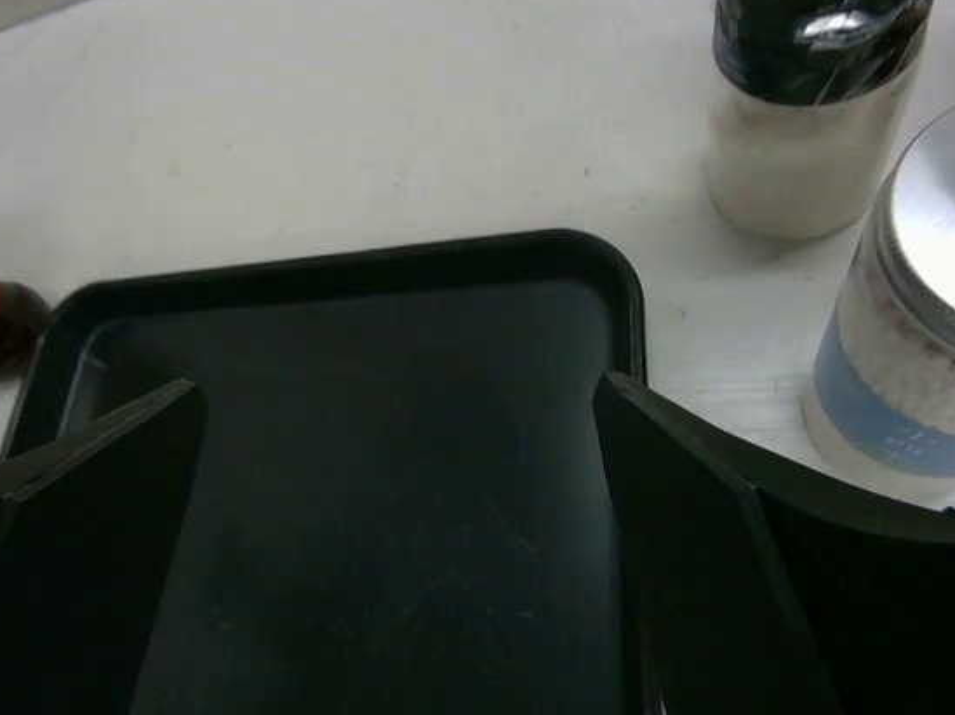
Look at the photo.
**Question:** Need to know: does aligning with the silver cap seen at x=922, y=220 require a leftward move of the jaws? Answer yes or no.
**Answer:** No.

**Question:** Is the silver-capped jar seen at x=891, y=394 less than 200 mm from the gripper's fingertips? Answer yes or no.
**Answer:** Yes.

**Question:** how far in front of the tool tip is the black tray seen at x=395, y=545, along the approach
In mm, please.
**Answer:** 29 mm.

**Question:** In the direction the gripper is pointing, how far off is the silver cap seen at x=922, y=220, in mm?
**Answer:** 13 mm.

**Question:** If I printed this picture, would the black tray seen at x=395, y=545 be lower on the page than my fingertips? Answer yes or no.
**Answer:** Yes.

